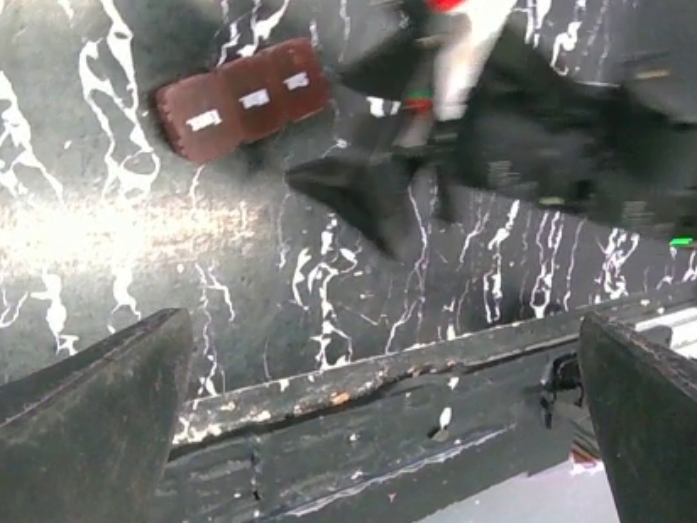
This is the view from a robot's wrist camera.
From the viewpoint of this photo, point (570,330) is 602 mm away.
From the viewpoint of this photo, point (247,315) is 398 mm away.
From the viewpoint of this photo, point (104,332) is 351 mm away.
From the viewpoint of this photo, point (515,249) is 524 mm away.
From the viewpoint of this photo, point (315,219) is 407 mm away.
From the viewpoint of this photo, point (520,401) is 585 mm away.
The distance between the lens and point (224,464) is 421 mm.
